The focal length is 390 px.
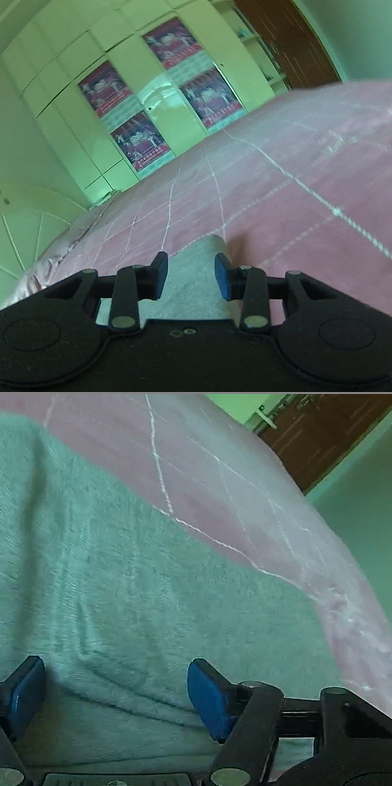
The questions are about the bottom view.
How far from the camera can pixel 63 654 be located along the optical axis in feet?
0.48

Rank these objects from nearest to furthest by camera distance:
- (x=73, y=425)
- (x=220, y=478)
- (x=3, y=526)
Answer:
(x=3, y=526) < (x=73, y=425) < (x=220, y=478)

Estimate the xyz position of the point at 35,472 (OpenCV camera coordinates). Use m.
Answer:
(-0.090, -0.068, 0.203)

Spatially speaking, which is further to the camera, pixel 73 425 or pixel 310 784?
pixel 73 425

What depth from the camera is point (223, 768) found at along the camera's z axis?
0.225ft

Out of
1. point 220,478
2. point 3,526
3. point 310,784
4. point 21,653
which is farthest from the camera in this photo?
point 220,478

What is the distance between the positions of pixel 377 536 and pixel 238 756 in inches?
116.29

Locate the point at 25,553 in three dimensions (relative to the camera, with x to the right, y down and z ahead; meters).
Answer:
(-0.076, -0.016, 0.163)

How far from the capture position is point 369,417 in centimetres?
274.7

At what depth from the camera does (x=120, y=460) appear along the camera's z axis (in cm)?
35.2

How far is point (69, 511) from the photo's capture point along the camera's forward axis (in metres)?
0.21

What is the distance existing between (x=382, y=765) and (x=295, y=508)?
2.826 feet

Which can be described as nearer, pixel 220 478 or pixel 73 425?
pixel 73 425

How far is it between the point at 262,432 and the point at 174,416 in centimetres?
220.1

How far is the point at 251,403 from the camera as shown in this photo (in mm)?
2023

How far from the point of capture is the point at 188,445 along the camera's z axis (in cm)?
56.7

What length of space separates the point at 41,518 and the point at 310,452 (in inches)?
120.60

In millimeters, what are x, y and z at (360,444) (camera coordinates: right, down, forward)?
(1436, -1183, 2911)

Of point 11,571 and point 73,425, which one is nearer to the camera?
point 11,571

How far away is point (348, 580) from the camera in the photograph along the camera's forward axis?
0.77 m

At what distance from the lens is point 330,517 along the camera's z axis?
3034 mm

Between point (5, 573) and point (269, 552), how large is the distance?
15.12 inches

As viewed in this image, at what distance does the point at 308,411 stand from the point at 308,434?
0.634 ft
